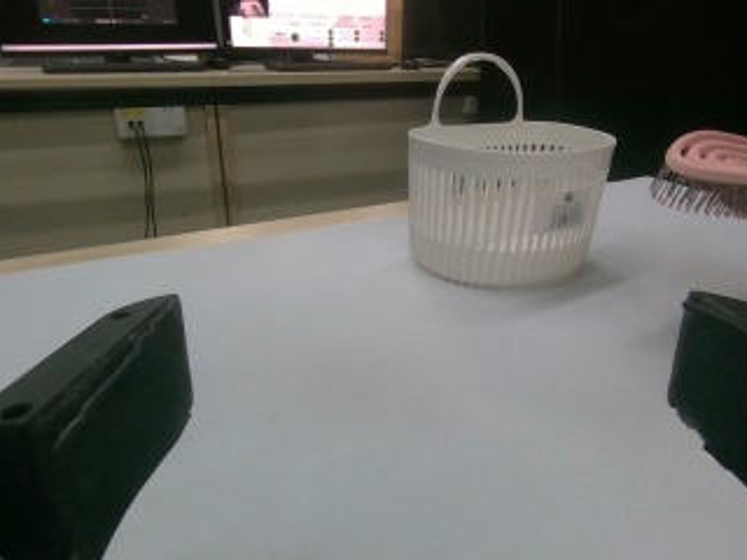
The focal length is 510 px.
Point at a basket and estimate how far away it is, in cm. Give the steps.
Position in the image: (510, 199)
Edges: (409, 151), (601, 200)
Size in the image = sqrt((601 - 409)^2 + (200 - 151)^2) = 198 px
Real size: about 14.5 cm
Distance = focal length * real size / size in the image = 510 * 14.5 / 198 = 37.3 cm
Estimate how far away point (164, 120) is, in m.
1.329
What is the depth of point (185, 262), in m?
0.404
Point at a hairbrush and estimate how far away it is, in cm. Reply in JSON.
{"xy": [745, 176], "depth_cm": 25.6}
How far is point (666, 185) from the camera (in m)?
0.284
